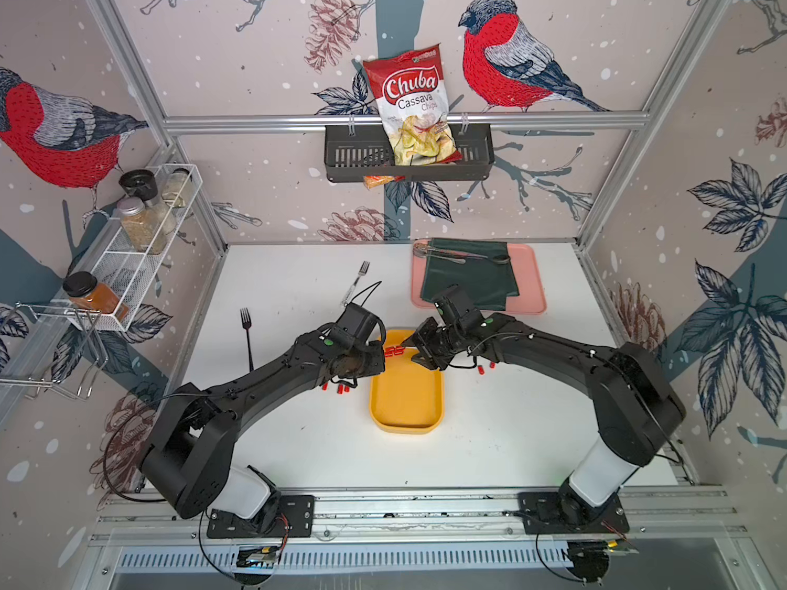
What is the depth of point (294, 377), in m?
0.545
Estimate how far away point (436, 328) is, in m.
0.818
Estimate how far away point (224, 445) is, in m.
0.419
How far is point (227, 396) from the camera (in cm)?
47.9
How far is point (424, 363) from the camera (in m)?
0.823
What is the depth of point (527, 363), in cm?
59.8
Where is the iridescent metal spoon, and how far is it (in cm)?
(423, 250), 120.5 cm
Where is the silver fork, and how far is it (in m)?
(364, 270), 1.158 m
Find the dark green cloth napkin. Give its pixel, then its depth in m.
(453, 269), 1.168 m
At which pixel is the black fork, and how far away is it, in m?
(245, 313), 1.051 m
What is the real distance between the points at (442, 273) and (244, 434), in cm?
78.0
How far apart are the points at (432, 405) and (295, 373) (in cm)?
43.9
